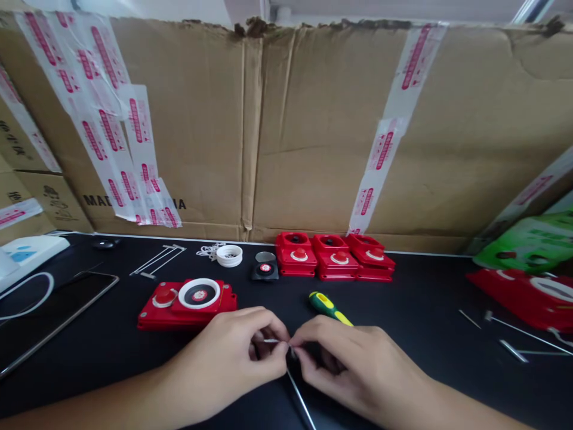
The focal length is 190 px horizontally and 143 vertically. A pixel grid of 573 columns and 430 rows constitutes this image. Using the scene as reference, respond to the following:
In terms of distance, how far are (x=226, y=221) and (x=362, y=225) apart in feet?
1.060

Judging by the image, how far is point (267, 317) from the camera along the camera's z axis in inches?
8.25

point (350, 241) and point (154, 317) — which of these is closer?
point (154, 317)

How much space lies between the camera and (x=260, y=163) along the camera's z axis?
0.360m

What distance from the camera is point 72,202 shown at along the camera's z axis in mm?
334

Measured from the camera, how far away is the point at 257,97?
0.291 m

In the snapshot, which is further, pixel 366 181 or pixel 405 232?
pixel 405 232

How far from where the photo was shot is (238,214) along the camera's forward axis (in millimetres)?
419

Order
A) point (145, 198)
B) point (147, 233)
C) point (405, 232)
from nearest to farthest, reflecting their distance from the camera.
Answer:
point (145, 198) → point (147, 233) → point (405, 232)

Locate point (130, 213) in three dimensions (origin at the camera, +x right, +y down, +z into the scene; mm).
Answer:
(-361, -6, 379)

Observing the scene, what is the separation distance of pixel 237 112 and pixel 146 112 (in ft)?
0.493

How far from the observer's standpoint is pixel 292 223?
1.497 feet

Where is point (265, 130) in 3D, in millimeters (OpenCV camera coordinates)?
(-39, -197, 326)

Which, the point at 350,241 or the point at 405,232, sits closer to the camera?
the point at 350,241

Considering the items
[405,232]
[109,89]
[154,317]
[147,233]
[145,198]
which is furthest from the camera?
[405,232]

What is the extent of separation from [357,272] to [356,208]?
0.581 ft

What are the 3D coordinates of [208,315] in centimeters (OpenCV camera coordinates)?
(-9.8, 16.7, 22.0)

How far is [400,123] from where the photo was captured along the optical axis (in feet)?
1.133

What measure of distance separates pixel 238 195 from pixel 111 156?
26.0cm

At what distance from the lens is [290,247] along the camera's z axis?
0.393 metres

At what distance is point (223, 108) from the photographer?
0.288m

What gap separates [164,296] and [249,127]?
1.230 feet

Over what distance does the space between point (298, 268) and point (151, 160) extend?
396mm
